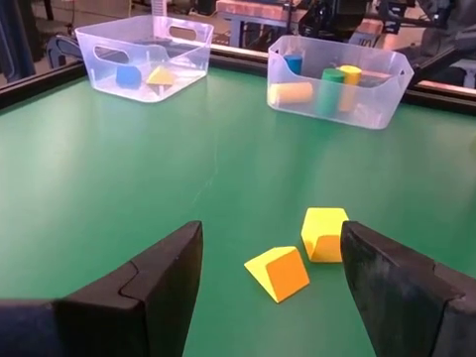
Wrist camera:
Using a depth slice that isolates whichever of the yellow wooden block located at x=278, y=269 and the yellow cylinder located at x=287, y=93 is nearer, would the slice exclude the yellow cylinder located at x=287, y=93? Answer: yes
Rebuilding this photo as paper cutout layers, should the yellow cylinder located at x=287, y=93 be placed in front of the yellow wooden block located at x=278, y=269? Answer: no
